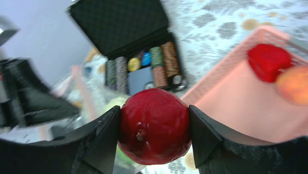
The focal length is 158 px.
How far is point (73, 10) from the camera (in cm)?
51.3
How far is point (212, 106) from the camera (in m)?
0.422
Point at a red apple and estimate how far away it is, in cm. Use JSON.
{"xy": [154, 125], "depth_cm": 11.2}
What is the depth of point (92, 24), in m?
0.546
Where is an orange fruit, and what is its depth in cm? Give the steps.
Position in the image: (294, 85)
Endpoints: (291, 68), (291, 101)
Size in the image = 101 - 68 = 33 px
Physical size ~ 6.8 cm
Distance from the camera = focal length * physical size / size in the image = 158 * 6.8 / 33 = 32.6 cm
